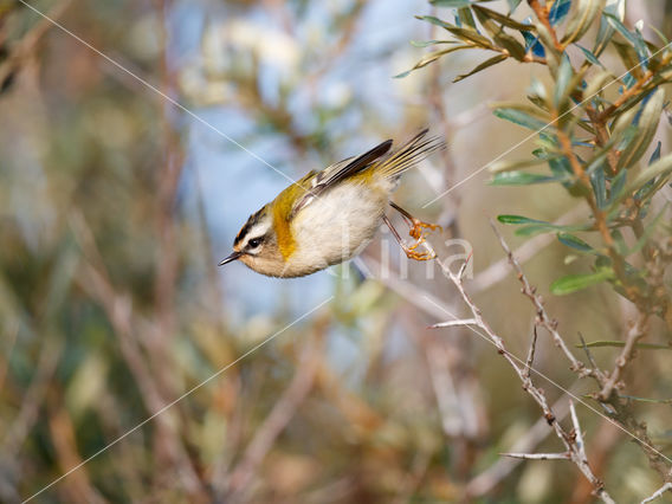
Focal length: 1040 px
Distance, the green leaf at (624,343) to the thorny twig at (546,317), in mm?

36

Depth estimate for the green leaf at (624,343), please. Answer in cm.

41.6

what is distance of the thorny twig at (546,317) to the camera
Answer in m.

0.406

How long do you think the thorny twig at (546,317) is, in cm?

7.7

